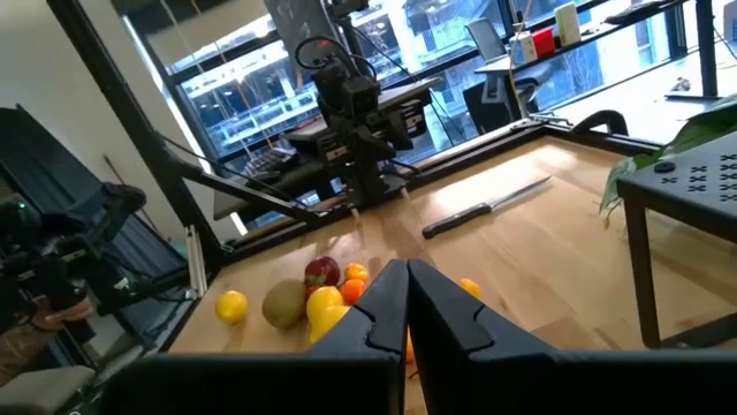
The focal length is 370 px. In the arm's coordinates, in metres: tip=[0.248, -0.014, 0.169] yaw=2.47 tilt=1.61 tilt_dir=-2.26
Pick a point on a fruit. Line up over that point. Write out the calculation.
Fruit: at (282, 307)
Going straight down, the gripper lands: below the picture
Offset right in the picture ≈ -0.194 m
Offset up in the picture ≈ 0.295 m
Picture right, in the arm's axes = (cos(yaw), sin(yaw)) = (cos(2.47), sin(2.47)) = (-0.783, 0.622)
Picture up, in the arm's axes = (-sin(yaw), cos(yaw)) = (-0.622, -0.783)
Move = offset right × picture right + offset up × picture up = -0.194 × (-0.783, 0.622) + 0.295 × (-0.622, -0.783) = (-0.032, -0.352) m
Target = tip + move = (0.248, -0.014) + (-0.032, -0.352) = (0.216, -0.366) m
Length of the move = √((-0.032)² + (-0.352)²) = 0.353 m
Lined up before moving (within 0.02 m)? 0.353 ≥ 0.02, so no
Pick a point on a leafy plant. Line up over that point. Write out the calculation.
Leafy plant: at (709, 125)
Going straight down, the gripper lands: below the picture
Offset right in the picture ≈ 0.220 m
Offset up in the picture ≈ 0.173 m
Picture right, in the arm's axes = (cos(yaw), sin(yaw)) = (cos(2.47), sin(2.47)) = (-0.783, 0.622)
Picture up, in the arm's axes = (-sin(yaw), cos(yaw)) = (-0.622, -0.783)
Move = offset right × picture right + offset up × picture up = 0.220 × (-0.783, 0.622) + 0.173 × (-0.622, -0.783) = (-0.280, 0.001) m
Target = tip + move = (0.248, -0.014) + (-0.280, 0.001) = (-0.032, -0.013) m
Length of the move = √((-0.280)² + 0.001²) = 0.280 m
Lined up before moving (within 0.02 m)? 0.280 ≥ 0.02, so no
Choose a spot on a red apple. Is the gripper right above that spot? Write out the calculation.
Red apple: at (320, 270)
Going straight down, the gripper lands: below the picture
Offset right in the picture ≈ -0.149 m
Offset up in the picture ≈ 0.349 m
Picture right, in the arm's axes = (cos(yaw), sin(yaw)) = (cos(2.47), sin(2.47)) = (-0.783, 0.622)
Picture up, in the arm's axes = (-sin(yaw), cos(yaw)) = (-0.622, -0.783)
Move = offset right × picture right + offset up × picture up = -0.149 × (-0.783, 0.622) + 0.349 × (-0.622, -0.783) = (-0.100, -0.366) m
Target = tip + move = (0.248, -0.014) + (-0.100, -0.366) = (0.148, -0.380) m
Length of the move = √((-0.100)² + (-0.366)²) = 0.379 m
Lined up (within 0.02 m)? 0.379 ≥ 0.02, so no
